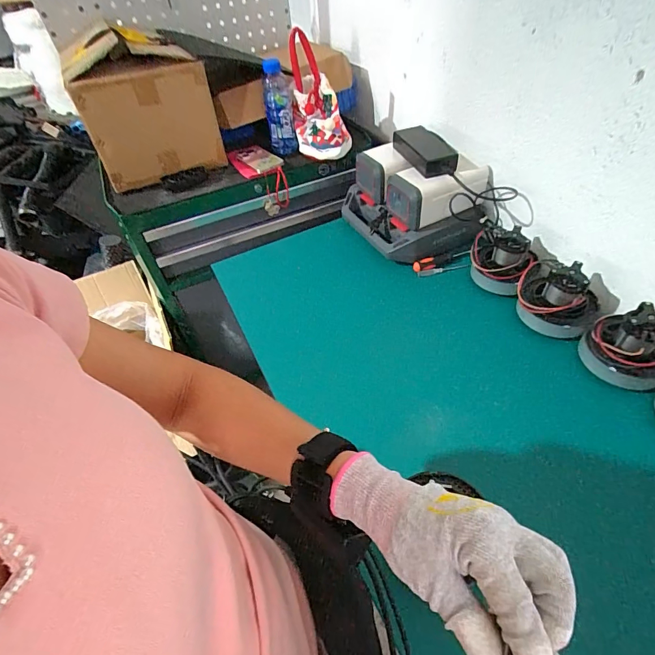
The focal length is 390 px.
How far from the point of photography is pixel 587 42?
0.582 m

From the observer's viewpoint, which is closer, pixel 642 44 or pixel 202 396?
pixel 202 396

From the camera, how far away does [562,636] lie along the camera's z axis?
190mm

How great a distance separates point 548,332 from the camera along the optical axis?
2.270 ft

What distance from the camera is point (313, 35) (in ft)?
3.944

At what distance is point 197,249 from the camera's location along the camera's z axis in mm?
1018

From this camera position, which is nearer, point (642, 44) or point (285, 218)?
point (642, 44)

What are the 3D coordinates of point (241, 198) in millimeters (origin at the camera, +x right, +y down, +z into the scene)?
(-210, -317, 945)

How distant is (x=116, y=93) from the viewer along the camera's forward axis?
82.4 cm

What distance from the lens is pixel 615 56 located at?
553 mm

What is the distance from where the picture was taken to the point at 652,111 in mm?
542

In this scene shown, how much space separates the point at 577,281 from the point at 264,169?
0.724 m

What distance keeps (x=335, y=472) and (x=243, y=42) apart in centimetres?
127.8

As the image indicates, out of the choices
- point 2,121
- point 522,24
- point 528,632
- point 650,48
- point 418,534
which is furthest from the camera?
point 2,121

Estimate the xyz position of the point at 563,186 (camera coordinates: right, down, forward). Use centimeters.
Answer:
(43.3, -25.9, 70.8)

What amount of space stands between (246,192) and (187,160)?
155mm

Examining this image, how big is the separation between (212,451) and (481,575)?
0.720 feet

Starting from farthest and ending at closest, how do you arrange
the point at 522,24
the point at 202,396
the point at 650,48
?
1. the point at 522,24
2. the point at 650,48
3. the point at 202,396

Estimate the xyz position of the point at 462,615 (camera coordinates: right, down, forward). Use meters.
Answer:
(0.070, 0.149, 0.200)

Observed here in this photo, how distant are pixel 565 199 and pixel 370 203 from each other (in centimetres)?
40.7

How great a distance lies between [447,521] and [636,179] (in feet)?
2.111

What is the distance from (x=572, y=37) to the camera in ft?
1.963

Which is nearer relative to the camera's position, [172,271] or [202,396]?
[202,396]
